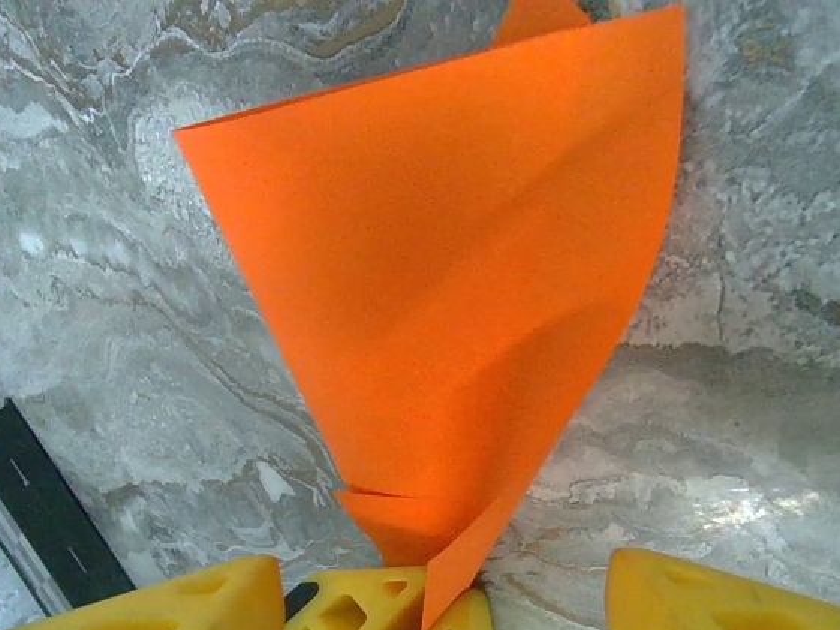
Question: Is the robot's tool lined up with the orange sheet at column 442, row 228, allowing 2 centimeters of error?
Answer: no

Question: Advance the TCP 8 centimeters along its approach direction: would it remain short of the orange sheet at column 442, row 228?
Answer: no

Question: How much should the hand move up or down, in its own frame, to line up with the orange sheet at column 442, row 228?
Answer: 4.7 centimeters up

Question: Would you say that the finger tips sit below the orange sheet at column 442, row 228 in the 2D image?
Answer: yes

